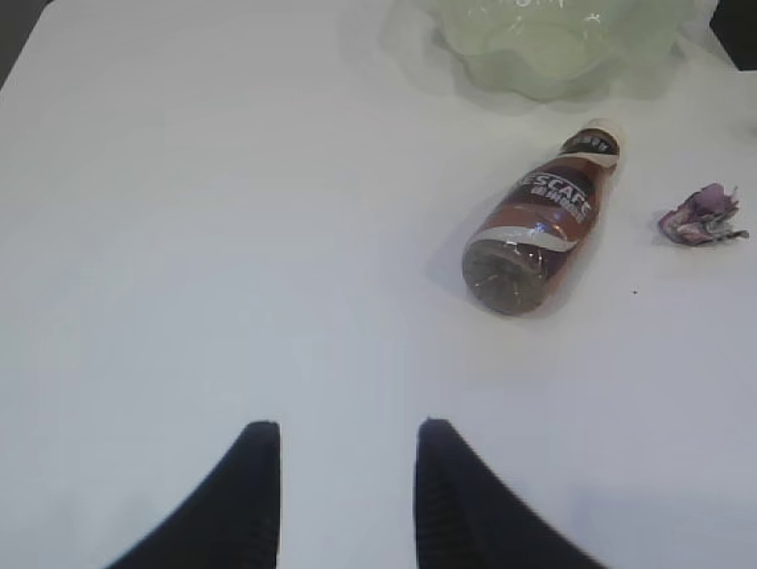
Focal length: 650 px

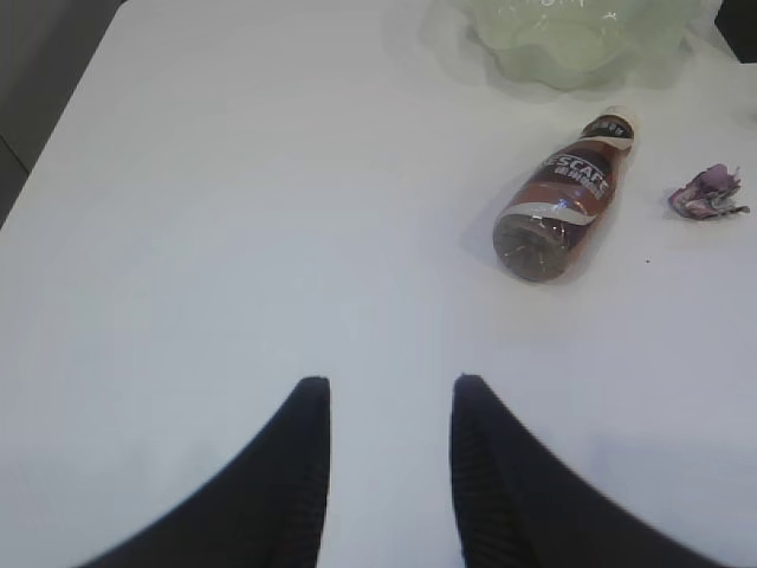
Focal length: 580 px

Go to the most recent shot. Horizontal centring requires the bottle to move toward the left.
